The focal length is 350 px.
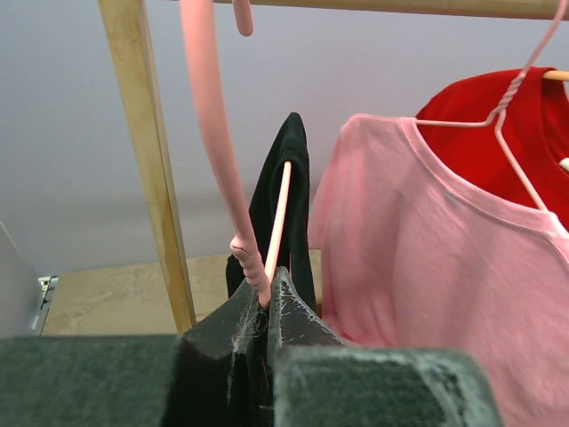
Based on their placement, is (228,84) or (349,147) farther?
(228,84)

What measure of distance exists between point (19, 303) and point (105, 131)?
35.5cm

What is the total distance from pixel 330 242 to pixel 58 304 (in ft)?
1.754

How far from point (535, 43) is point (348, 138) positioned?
458 millimetres

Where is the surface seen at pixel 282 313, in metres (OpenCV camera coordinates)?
(-0.002, 0.026, 0.091)

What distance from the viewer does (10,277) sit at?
0.596 metres

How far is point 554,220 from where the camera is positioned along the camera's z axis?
10.21 inches

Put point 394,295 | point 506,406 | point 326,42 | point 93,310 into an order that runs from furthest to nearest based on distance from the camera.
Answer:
point 93,310, point 326,42, point 394,295, point 506,406

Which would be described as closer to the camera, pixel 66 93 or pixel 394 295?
pixel 394 295

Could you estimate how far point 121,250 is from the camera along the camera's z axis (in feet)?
2.298

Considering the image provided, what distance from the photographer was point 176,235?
0.279 m

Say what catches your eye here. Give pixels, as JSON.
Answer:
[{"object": "pink hanger", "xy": [213, 133]}]

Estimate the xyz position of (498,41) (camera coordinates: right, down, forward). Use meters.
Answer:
(0.369, -0.308, 0.602)

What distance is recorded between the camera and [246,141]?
0.613 metres

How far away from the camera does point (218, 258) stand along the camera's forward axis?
2.482 feet

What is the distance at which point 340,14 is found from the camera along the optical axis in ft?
1.685

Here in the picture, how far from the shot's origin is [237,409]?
0.060 meters
